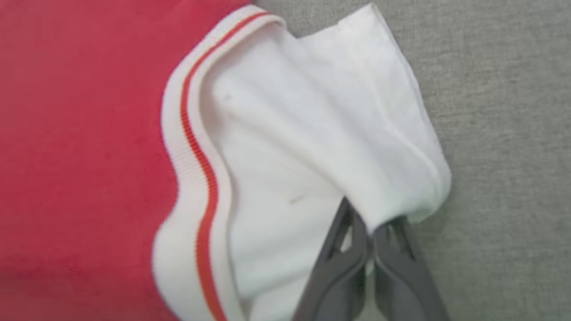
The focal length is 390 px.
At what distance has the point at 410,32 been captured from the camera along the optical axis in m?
0.158

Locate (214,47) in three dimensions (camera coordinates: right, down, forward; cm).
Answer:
(-2.7, -4.4, 16.4)

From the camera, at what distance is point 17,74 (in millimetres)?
219

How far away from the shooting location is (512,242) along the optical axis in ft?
0.395

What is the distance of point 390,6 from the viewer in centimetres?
16.5

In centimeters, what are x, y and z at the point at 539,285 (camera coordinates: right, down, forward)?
(8.4, 4.2, 11.3)

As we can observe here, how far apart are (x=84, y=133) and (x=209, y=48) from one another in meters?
0.067

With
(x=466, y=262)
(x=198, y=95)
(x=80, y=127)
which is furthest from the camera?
(x=80, y=127)

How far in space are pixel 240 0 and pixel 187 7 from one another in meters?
0.025

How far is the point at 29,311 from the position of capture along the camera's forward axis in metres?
0.163

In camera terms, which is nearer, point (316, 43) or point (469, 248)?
point (469, 248)

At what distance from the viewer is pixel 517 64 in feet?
0.456

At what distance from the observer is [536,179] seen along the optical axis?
124 millimetres

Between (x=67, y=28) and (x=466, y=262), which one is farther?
(x=67, y=28)

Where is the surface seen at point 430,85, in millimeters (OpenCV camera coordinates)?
(57, -30, 147)

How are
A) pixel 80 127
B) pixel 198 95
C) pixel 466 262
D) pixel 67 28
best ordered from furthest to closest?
1. pixel 67 28
2. pixel 80 127
3. pixel 198 95
4. pixel 466 262

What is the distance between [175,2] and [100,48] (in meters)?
0.042

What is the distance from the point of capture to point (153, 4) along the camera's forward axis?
0.674ft

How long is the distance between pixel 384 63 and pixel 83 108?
135 millimetres

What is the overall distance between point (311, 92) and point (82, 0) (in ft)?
0.500

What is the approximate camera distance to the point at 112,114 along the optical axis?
18.5 centimetres

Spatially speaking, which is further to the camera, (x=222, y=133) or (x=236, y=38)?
(x=236, y=38)

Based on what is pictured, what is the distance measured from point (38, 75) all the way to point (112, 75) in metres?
0.044
